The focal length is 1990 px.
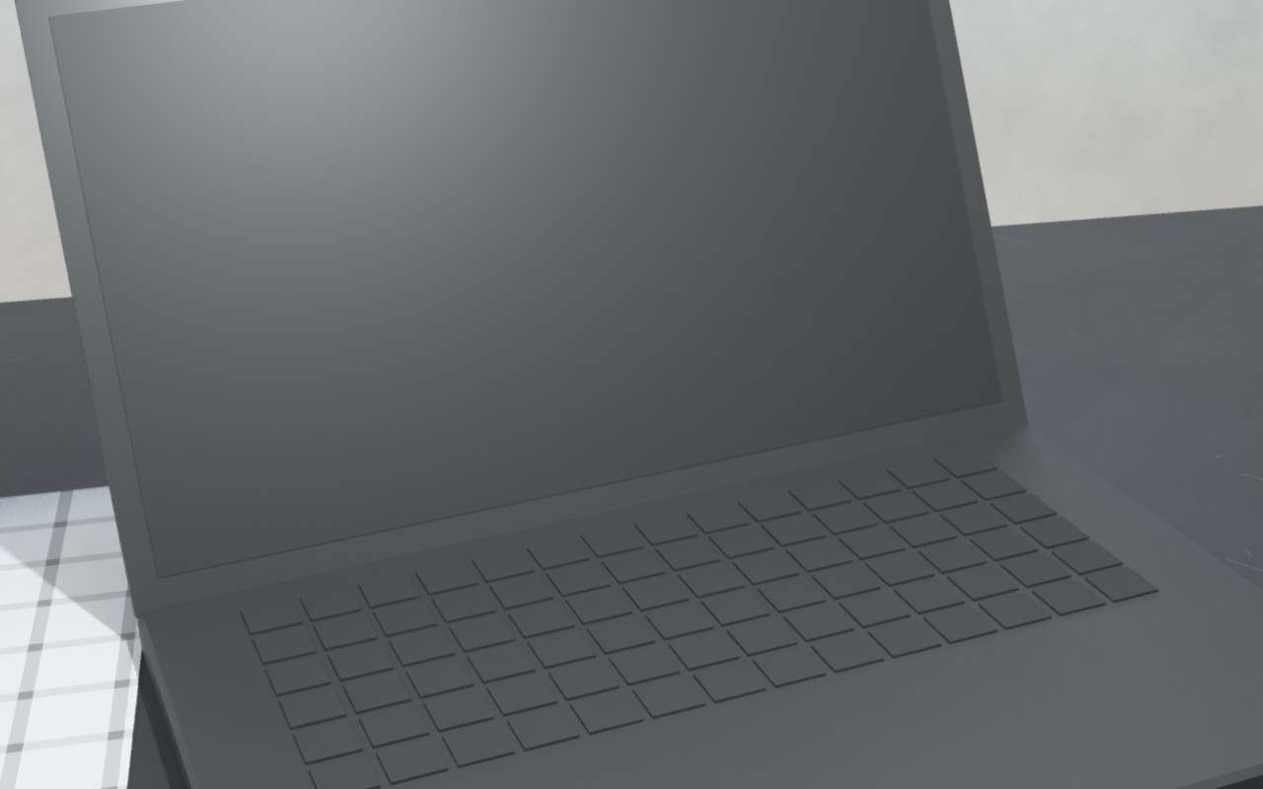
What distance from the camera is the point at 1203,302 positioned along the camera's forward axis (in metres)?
0.864

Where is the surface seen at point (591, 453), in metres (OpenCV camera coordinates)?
(-0.014, 0.020, 0.676)

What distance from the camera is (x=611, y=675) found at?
0.582 m

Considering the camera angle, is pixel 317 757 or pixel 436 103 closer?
pixel 317 757

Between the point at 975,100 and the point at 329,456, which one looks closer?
the point at 329,456

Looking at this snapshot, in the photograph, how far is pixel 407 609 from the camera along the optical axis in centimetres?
62.0

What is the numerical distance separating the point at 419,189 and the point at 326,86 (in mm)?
45

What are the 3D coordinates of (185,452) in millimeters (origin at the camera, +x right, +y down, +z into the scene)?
(-142, 18, 633)

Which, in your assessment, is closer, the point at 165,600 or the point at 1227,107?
the point at 165,600

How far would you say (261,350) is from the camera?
2.107ft

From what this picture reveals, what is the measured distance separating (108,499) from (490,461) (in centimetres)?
15.9

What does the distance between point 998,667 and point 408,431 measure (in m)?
0.208

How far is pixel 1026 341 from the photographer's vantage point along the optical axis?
2.729ft

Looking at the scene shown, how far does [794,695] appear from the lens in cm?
56.8

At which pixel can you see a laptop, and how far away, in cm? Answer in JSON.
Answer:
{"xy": [598, 409], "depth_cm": 67.7}

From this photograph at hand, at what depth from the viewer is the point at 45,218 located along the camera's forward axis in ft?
3.330

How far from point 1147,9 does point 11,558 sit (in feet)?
2.132

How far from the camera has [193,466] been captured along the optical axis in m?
0.634
